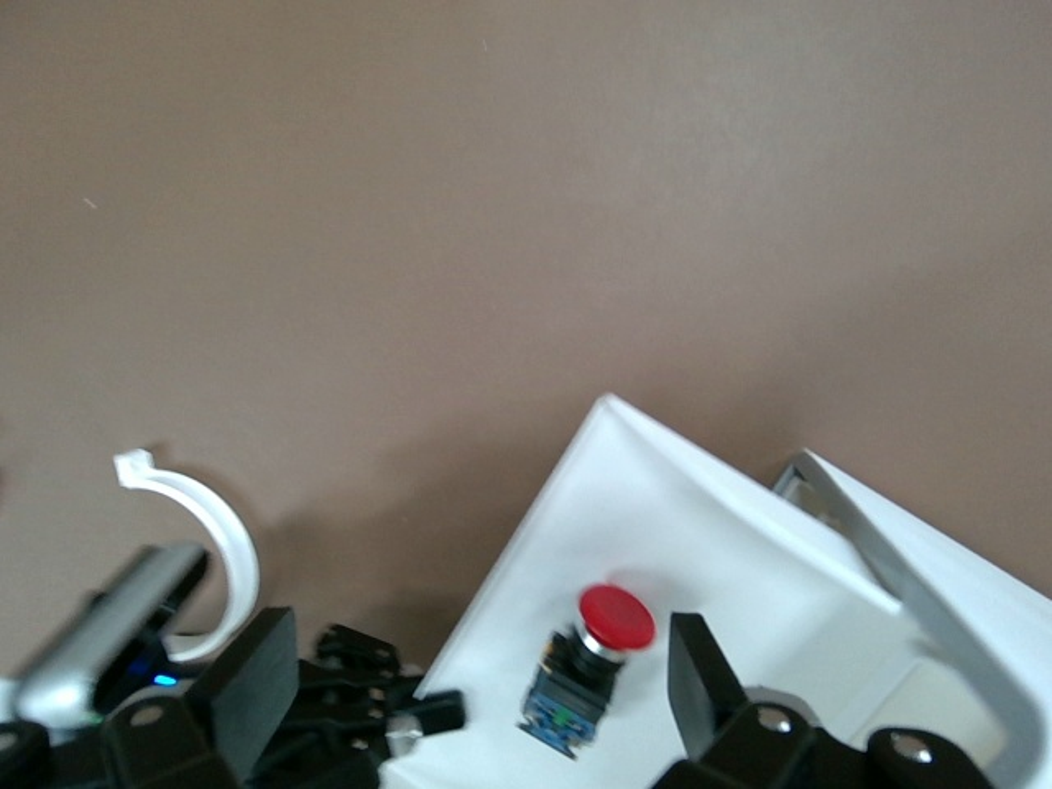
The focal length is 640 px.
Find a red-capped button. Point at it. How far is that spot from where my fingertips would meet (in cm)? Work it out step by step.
Where the fingertips would meet: at (488, 628), depth: about 16.4 cm
Red-capped button: at (618, 620), depth: about 30.2 cm
Forward = object depth - fingertip depth = 30.2 - 16.4 = 13.8 cm
Right of the fingertips: about 5.3 cm
Down from the fingertips: about 4.7 cm
Straight-line distance = sqrt(forward^2 + right^2 + down^2) = sqrt(13.8^2 + 5.3^2 + 4.7^2) = 15.5 cm
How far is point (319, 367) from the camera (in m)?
0.48
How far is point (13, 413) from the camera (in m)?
0.54
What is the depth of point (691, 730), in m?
0.13
